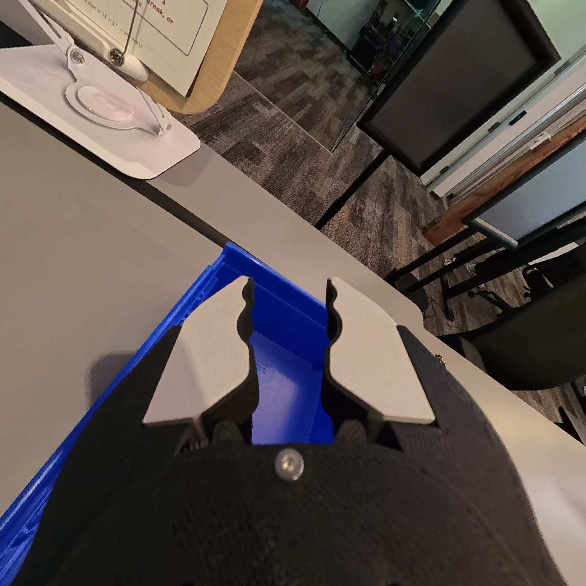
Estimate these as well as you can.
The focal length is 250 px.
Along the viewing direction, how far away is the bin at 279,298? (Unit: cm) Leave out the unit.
26.7
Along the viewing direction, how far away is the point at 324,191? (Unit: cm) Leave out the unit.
204.7
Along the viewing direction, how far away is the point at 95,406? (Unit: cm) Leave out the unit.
13.9
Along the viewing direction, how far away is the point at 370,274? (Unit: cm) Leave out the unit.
52.2
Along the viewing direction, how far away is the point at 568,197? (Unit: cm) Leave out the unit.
53.1
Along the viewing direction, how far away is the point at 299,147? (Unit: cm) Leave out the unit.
219.5
